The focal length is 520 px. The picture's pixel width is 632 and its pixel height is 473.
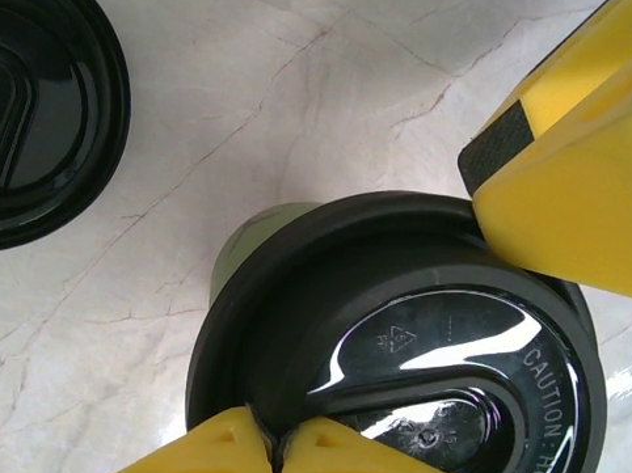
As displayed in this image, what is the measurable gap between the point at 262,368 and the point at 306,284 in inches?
0.64

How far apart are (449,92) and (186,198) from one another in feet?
0.370

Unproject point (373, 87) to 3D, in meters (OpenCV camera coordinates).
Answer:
(0.022, -0.058, 0.203)

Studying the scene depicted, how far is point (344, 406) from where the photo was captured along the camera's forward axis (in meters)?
0.087

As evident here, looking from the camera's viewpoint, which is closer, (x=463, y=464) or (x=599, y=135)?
(x=599, y=135)

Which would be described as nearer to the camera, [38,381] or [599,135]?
[599,135]

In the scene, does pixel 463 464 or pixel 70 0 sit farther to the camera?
pixel 70 0

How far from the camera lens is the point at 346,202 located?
9.7 cm

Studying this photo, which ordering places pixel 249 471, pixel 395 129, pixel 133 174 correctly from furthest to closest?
pixel 395 129
pixel 133 174
pixel 249 471

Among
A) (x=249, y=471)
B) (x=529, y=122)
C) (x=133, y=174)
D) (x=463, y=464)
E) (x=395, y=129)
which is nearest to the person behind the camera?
(x=249, y=471)

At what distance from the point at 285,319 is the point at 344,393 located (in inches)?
0.63

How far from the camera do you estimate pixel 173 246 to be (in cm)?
19.3

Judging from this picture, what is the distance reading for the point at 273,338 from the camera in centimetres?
8.8

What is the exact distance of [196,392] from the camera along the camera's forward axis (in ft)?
0.311

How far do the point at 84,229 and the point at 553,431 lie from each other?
0.521ft

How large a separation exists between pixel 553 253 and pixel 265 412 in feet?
0.186

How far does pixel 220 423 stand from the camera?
3.23 inches

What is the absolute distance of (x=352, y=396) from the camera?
0.087 metres

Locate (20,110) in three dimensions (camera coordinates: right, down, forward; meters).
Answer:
(-0.093, -0.040, 0.155)

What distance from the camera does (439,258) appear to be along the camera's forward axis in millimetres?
88

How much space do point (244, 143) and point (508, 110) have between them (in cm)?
9.5

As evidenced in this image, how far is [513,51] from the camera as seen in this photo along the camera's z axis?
217mm

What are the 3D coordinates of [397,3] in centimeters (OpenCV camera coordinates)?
(3.1, -8.9, 20.0)
